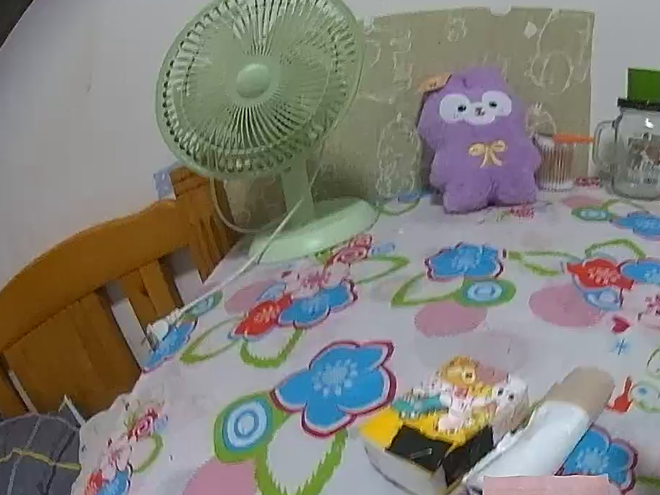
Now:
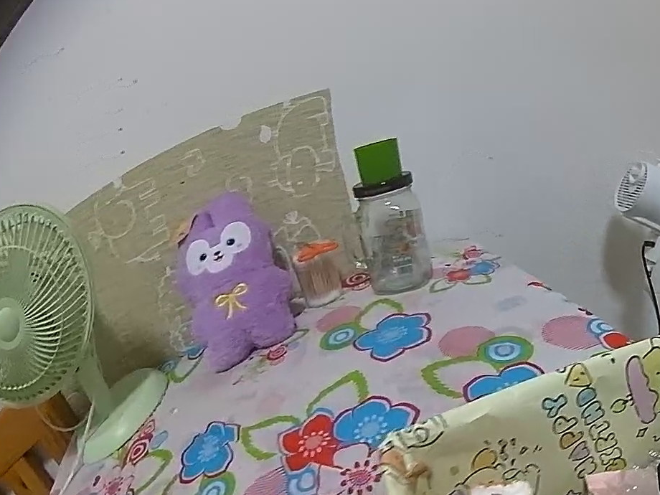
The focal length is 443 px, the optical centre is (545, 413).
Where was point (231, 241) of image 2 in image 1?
[493, 104]
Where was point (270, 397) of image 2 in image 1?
[533, 238]
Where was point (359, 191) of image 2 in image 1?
[623, 102]
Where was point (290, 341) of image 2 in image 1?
[536, 206]
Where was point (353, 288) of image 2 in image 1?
[584, 186]
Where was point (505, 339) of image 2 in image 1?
out of view
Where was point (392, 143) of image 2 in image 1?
out of view
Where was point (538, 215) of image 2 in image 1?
out of view
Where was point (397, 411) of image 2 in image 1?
out of view
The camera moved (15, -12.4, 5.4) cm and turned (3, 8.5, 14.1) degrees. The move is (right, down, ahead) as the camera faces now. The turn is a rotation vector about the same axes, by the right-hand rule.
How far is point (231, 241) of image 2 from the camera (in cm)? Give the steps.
In image 1: (493, 104)
Lens distortion: too large to triangulate
Depth ~ 39.6 cm
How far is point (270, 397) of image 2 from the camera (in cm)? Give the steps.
In image 1: (533, 238)
Lens distortion: too large to triangulate
Depth ~ 36.6 cm
